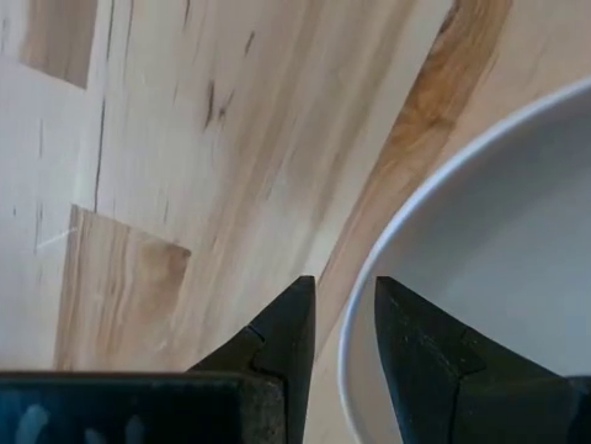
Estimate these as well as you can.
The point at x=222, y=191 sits 130 millimetres from the camera.
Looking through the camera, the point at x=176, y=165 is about 128 millimetres away.
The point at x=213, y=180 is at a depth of 128 millimetres.
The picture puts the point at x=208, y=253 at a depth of 140 millimetres.
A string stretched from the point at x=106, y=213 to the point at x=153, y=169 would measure 26 millimetres.
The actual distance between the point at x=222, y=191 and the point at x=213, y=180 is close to 4 millimetres.
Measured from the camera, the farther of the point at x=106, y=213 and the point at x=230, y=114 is the point at x=106, y=213.
